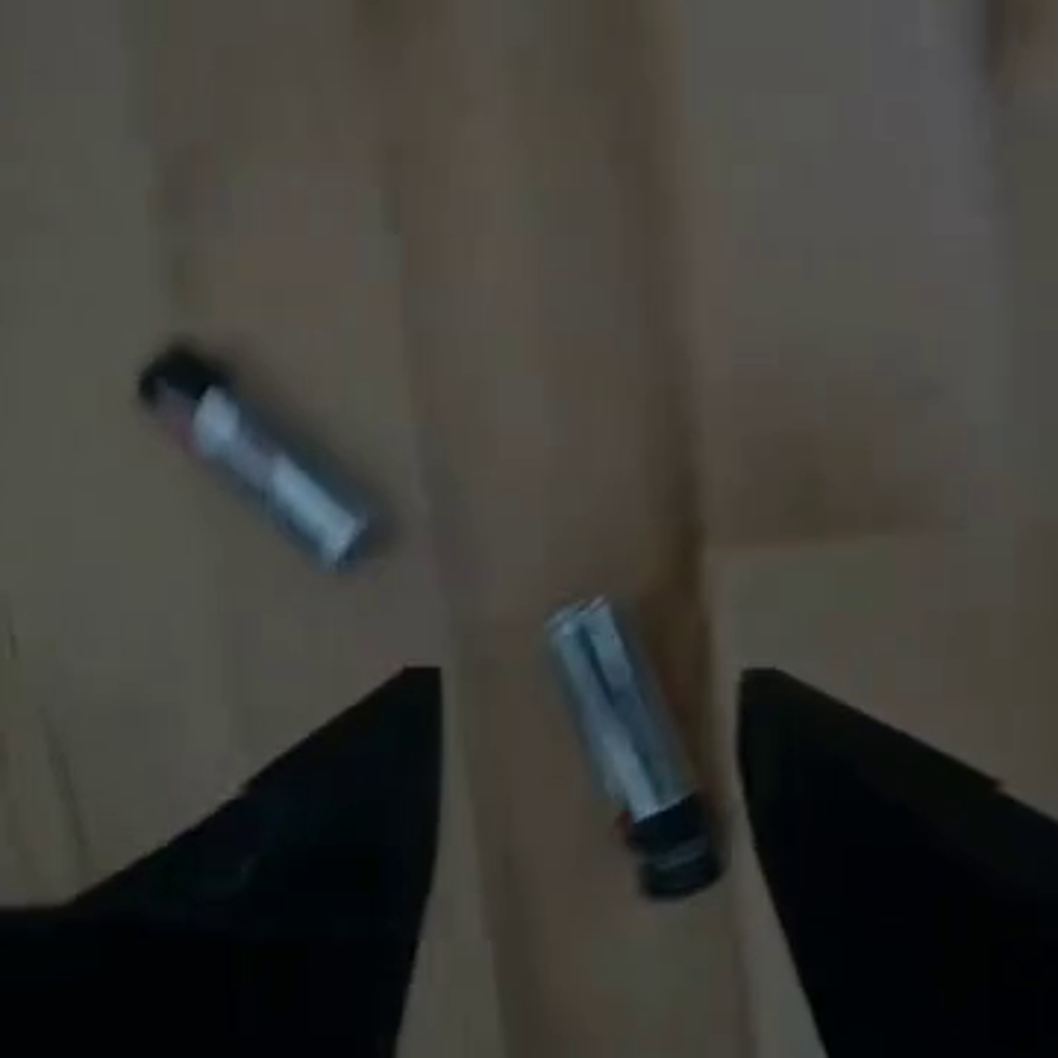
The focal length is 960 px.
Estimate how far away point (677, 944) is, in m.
0.16
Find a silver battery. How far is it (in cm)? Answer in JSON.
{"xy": [621, 745], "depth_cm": 14.3}
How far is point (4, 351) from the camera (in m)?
0.18
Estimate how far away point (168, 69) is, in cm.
16.6
